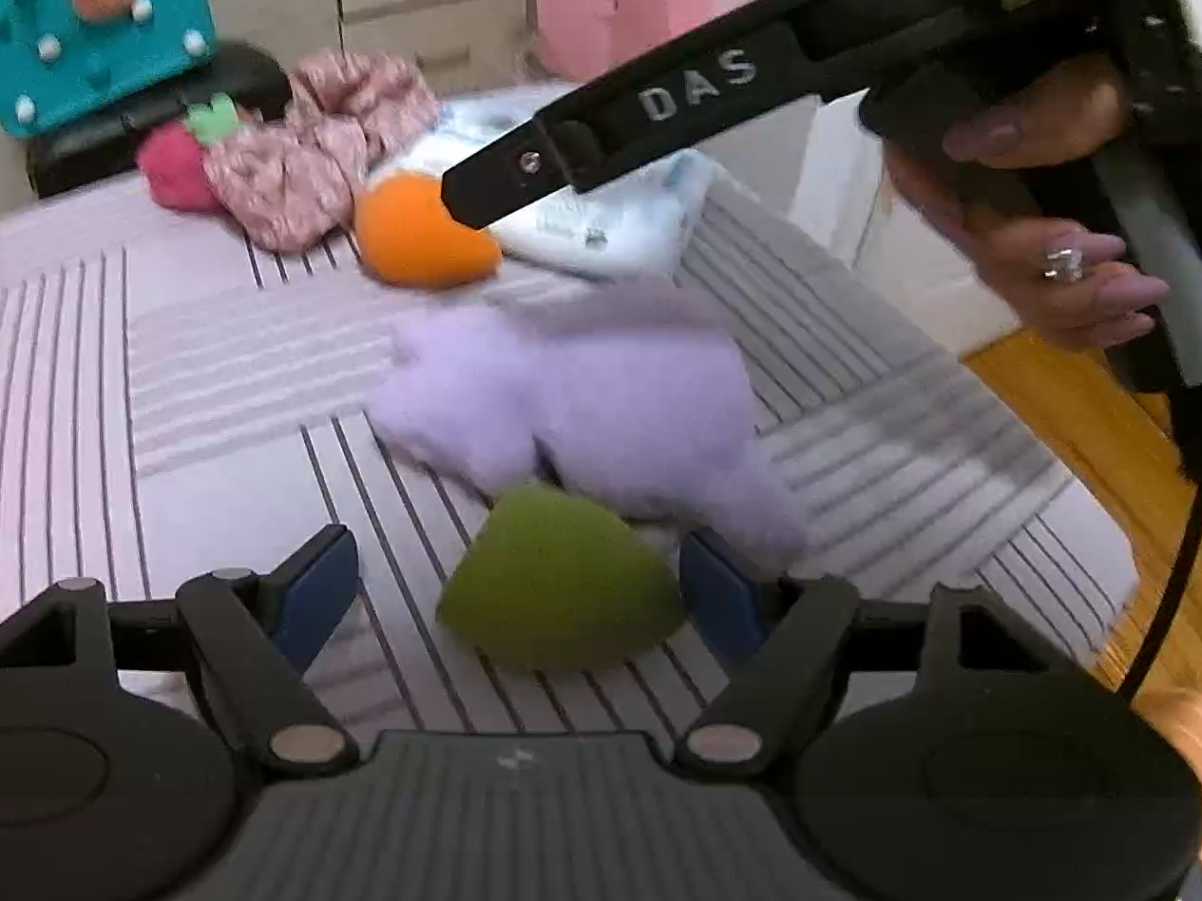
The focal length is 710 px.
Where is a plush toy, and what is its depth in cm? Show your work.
Location: (409, 239)
Edge pixels: (370, 190), (458, 284)
Span in the image = √((458 − 370)² + (284 − 190)²) = 129 px
Actual span ≈ 4.7 cm
Depth = focal length × actual span / span in the image = 710 × 4.7 / 129 = 25.9 cm
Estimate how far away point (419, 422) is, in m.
0.18
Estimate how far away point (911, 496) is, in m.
0.19
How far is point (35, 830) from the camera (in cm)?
3.7
